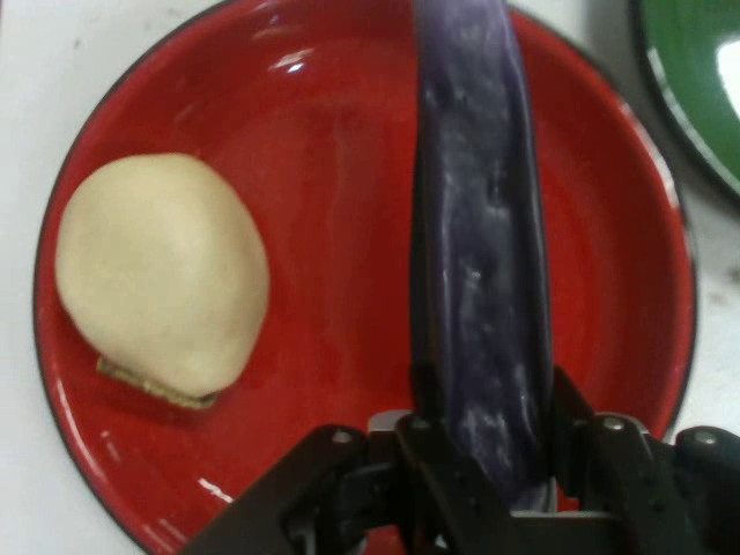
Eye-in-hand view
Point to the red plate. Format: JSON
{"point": [324, 289]}
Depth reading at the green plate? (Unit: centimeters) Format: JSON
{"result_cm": 25}
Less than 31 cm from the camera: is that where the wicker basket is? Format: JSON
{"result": null}
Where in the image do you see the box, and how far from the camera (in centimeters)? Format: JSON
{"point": null, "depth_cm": null}
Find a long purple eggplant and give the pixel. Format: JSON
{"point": [480, 266]}
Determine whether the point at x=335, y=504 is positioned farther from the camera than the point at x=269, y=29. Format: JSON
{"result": false}
